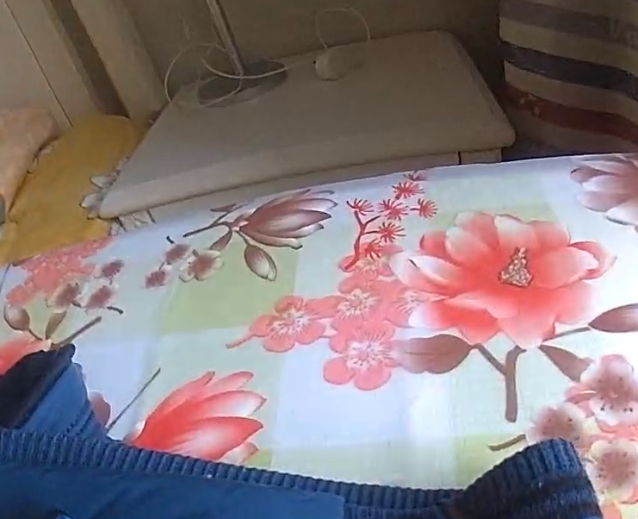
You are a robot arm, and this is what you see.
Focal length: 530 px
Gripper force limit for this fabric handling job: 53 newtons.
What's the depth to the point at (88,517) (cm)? 10.8
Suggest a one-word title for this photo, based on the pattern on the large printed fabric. Floral
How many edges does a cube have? Twelve edges
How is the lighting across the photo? Bright in front, dimmer at the back
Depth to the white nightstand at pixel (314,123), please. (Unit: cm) 66.1
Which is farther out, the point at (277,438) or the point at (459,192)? point at (459,192)
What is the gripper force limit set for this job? The gripper force limit is 53 newtons.
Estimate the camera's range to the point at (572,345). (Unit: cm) 16.3
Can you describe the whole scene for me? A pale fabric printed with large red and pink flowers covers a surface, with a dark blue ribbed-edged fabric item lying on it in the foreground. Behind it is an off-white piece of furniture holding a metal stand's base and a thin white cord. Something yellow is at the left, and a striped fabric hangs at the upper right.
